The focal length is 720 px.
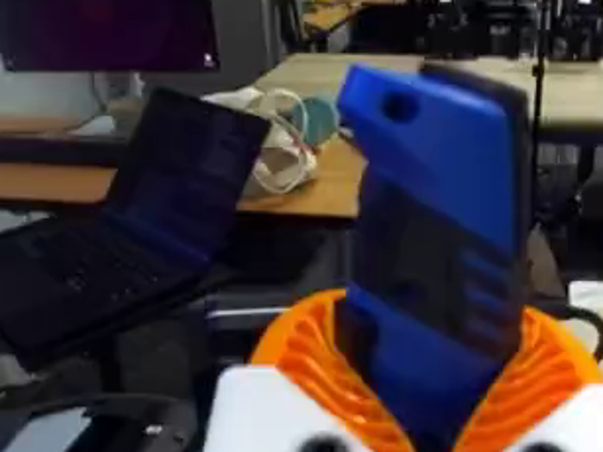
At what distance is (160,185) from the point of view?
1020 mm

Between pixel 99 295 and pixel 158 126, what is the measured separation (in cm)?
29.2

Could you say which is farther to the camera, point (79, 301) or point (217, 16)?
point (217, 16)

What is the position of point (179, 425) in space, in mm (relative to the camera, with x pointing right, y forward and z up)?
(-60, 375, -101)

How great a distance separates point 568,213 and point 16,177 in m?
1.962

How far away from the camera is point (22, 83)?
238.2 cm

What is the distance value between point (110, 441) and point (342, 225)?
36.24 inches

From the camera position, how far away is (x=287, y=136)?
56.59 inches

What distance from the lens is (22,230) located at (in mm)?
1057

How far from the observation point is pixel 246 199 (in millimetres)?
1364

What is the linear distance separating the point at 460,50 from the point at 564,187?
776 mm

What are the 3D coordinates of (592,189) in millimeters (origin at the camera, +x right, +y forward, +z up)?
(1107, 2621, 142)

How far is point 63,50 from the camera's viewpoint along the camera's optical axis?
180.7 cm

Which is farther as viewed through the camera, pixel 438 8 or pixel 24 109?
pixel 438 8

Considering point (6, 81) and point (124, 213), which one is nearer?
point (124, 213)

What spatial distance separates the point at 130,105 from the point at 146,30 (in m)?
0.219

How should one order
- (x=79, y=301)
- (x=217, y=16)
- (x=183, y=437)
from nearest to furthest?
(x=183, y=437)
(x=79, y=301)
(x=217, y=16)

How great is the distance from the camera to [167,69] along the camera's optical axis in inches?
68.73

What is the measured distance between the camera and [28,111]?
240.7cm

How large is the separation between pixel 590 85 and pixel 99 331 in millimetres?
2071

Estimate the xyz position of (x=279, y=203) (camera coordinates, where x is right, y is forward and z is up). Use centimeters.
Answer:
(-3.6, 133.2, 4.0)

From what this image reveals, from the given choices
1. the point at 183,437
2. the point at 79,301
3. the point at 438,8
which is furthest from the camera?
the point at 438,8

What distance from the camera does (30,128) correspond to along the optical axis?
1833 mm
